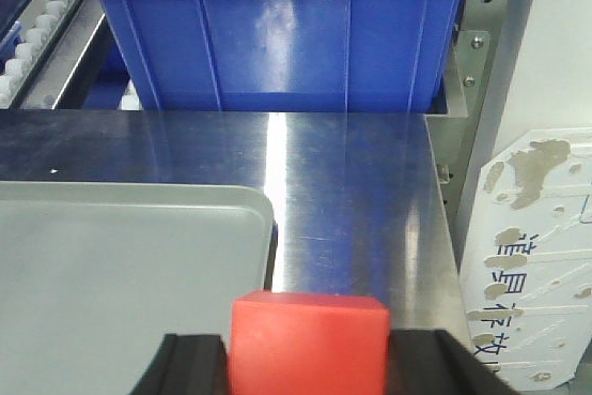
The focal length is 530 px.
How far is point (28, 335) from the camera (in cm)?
35.1
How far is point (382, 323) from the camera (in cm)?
10.5
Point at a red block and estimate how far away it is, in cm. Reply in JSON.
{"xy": [305, 377], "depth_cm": 10.5}
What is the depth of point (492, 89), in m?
0.79
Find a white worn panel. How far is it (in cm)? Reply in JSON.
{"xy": [561, 262], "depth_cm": 96.0}
